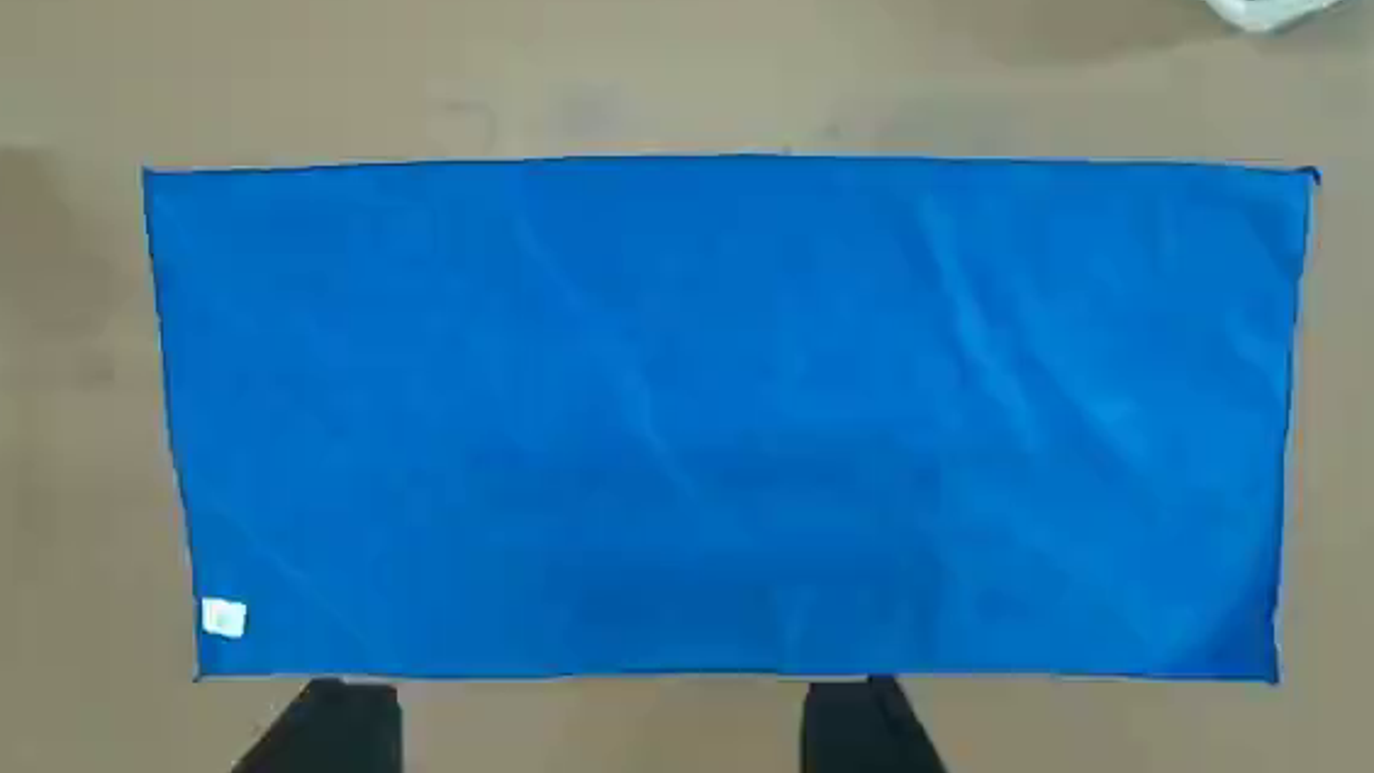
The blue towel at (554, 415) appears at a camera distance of 61.7 centimeters.
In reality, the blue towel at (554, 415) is 33.8 centimeters wide.
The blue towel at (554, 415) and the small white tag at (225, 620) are 27.1 centimeters apart.
